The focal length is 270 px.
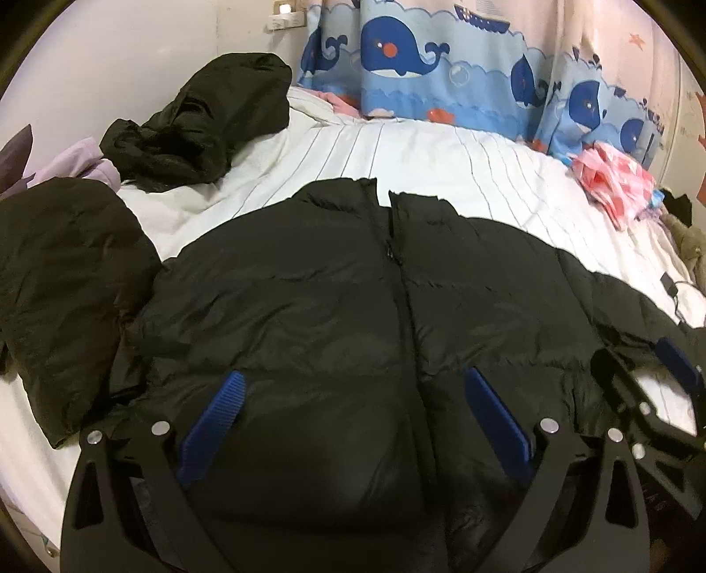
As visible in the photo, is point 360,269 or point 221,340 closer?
point 221,340

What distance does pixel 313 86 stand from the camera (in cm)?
78.0

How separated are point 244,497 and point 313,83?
110.9cm

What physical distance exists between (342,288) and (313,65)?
0.944 meters

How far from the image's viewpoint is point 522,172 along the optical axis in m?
0.560

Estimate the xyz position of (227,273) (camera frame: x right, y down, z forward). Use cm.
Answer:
(-11.6, -1.7, 22.9)

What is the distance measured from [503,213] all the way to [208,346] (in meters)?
0.527

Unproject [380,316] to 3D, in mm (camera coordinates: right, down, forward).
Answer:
(22, 20, 225)

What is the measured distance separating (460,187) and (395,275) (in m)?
0.355

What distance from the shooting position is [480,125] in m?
0.740

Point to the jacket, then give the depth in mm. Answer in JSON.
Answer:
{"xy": [335, 282], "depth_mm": 251}

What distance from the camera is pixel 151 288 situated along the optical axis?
0.707 feet

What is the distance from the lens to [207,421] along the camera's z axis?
7.6cm

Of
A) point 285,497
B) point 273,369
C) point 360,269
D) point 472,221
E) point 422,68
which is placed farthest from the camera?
point 422,68

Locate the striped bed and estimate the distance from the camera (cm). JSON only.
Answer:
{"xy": [423, 159], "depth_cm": 57.3}

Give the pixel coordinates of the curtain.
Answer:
[441, 66]

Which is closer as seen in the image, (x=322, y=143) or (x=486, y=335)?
(x=486, y=335)

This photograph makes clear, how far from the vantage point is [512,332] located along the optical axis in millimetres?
220

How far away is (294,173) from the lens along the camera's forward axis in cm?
51.7

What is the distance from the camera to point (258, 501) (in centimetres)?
11.3
